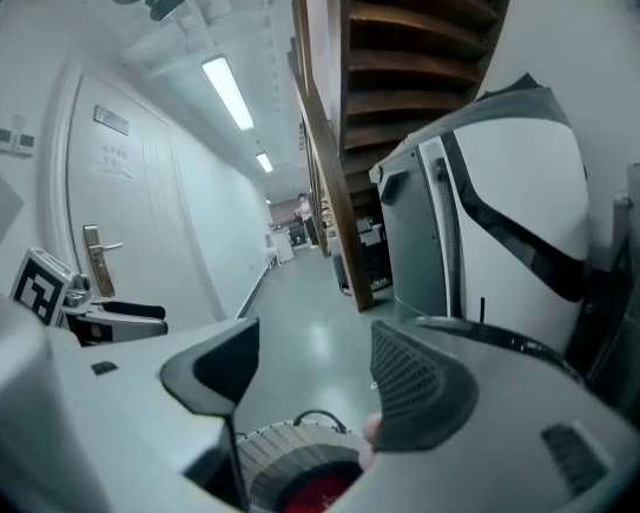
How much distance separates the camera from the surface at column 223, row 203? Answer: About 2155 mm
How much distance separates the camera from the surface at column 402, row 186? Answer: About 506 mm
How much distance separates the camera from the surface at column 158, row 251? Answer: About 920 mm
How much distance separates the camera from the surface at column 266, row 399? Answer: About 849 mm
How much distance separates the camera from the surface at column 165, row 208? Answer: About 1036 mm
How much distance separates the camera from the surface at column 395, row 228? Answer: About 618 mm
